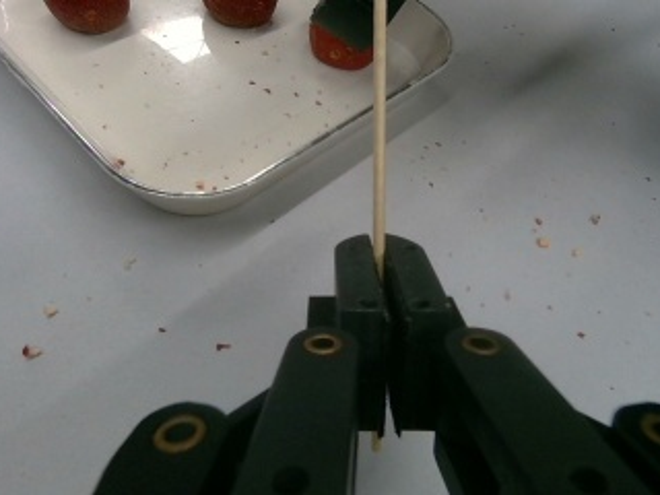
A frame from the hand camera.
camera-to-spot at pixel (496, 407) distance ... 5.6 centimeters.
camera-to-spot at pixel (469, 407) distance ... 6.0 centimeters.
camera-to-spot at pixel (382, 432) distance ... 8.0 centimeters.
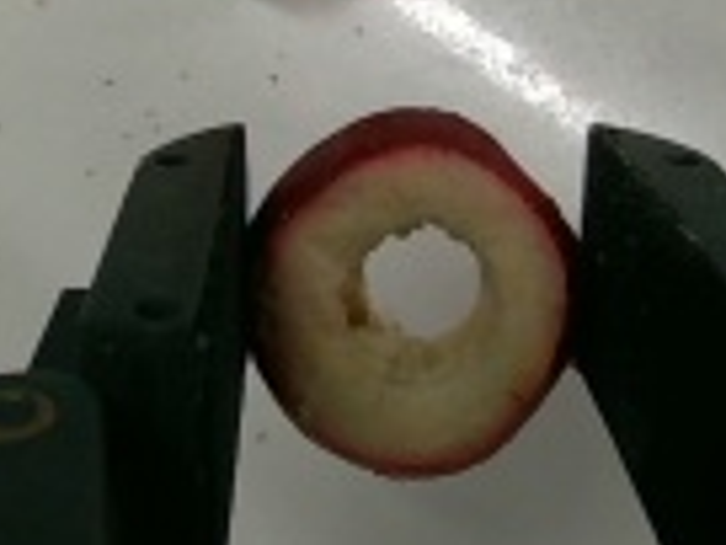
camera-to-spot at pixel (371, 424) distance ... 8.3 centimeters.
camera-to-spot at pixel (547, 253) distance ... 8.0 centimeters.
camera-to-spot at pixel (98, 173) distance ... 15.4 centimeters.
